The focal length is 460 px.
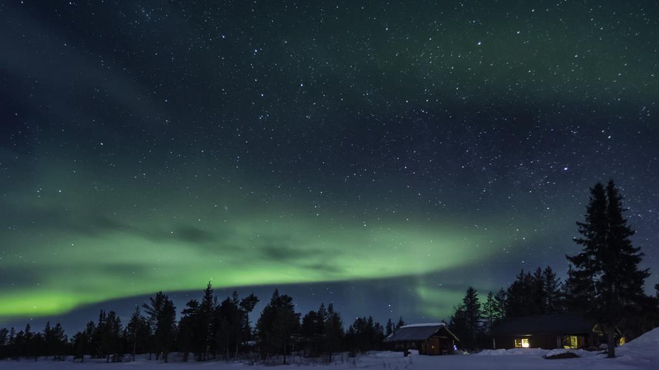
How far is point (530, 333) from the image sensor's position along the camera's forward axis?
6439cm

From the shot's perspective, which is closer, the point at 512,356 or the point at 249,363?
the point at 512,356

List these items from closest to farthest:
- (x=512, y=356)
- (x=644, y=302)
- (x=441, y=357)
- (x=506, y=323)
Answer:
(x=644, y=302), (x=512, y=356), (x=441, y=357), (x=506, y=323)

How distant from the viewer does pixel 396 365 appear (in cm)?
4000

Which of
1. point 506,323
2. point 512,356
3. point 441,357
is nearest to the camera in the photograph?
point 512,356

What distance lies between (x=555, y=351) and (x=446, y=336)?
26.1m

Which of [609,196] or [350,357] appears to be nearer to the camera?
[609,196]

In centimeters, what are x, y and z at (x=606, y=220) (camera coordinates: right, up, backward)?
(2541, -328, -4097)

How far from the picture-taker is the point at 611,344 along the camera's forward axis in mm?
36297

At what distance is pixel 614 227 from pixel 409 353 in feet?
107

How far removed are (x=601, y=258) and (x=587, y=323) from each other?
23649 millimetres

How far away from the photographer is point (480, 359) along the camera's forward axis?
4640 cm

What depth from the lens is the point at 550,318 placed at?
65320mm

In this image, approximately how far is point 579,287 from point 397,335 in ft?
115

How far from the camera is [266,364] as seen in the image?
54345mm

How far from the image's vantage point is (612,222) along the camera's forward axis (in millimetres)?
40856

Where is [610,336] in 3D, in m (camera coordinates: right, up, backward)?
(23.26, -12.57, -36.79)

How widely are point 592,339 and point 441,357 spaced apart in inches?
821

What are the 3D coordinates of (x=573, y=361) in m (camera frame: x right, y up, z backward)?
(19.22, -13.95, -35.17)

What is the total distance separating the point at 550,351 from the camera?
152 feet

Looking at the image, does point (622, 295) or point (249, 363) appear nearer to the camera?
point (622, 295)

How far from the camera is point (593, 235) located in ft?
135

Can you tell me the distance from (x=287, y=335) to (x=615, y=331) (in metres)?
43.6
